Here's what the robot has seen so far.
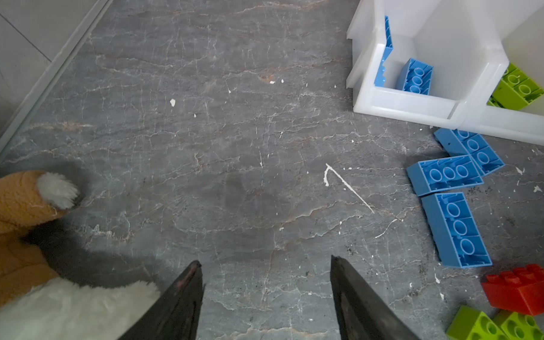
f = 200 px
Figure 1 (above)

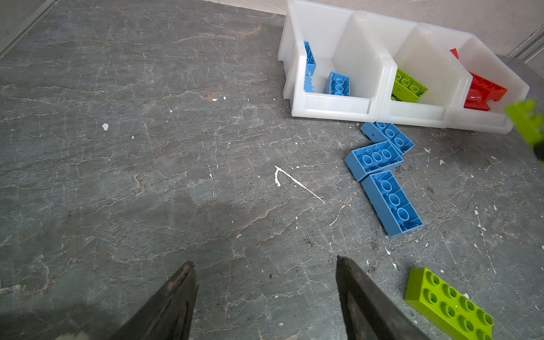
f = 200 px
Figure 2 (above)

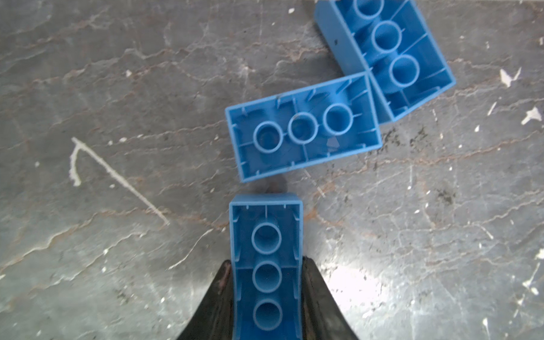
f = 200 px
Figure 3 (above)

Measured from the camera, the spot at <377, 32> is 9 centimetres away.
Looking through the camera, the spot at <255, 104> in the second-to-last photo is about 29 centimetres away.
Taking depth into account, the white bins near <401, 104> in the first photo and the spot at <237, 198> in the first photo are 20 centimetres apart.
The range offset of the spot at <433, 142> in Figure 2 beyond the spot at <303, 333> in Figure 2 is 15 centimetres.
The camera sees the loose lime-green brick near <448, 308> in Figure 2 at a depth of 18 centimetres.
